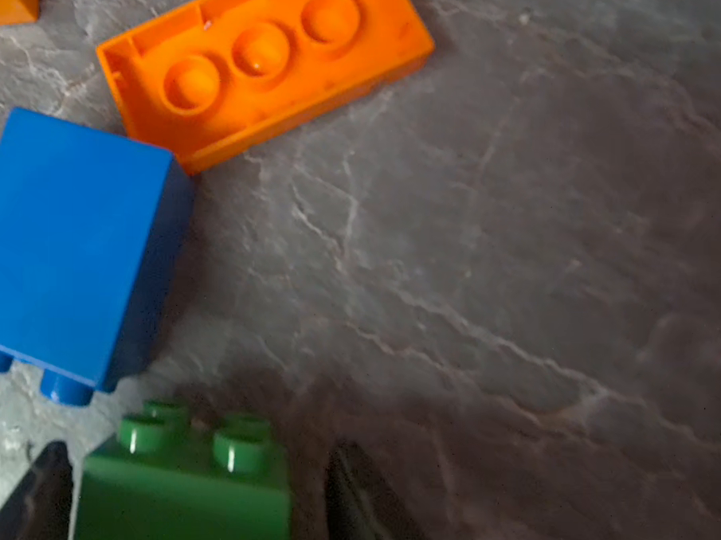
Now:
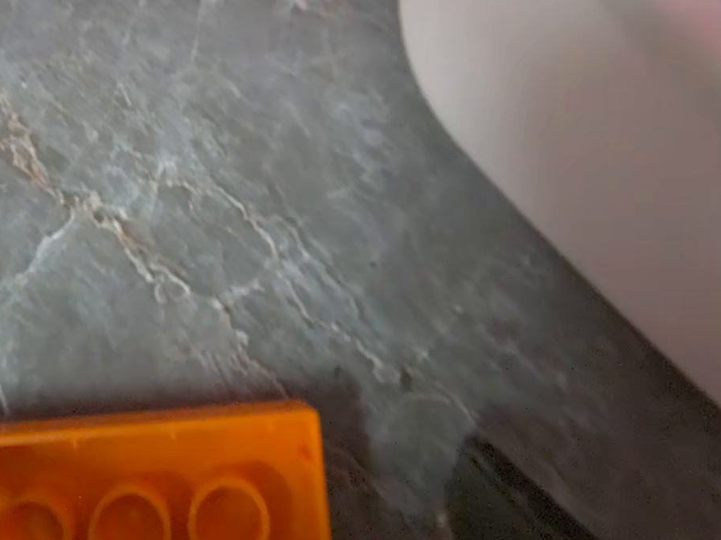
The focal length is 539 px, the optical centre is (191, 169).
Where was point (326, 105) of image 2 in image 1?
out of view
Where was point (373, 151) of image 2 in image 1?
out of view
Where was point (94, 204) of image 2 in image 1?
out of view
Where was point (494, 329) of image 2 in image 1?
out of view
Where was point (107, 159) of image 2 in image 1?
out of view
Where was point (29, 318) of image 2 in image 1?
out of view
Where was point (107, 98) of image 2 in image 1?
out of view
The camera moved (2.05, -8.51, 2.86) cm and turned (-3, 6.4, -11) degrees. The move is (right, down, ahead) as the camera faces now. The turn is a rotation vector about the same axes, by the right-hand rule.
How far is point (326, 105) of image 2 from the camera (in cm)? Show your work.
In image 1: out of view, so can't triangulate
Estimated depth: about 11.4 cm
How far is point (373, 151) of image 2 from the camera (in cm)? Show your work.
In image 1: out of view, so can't triangulate
Estimated depth: about 11.2 cm
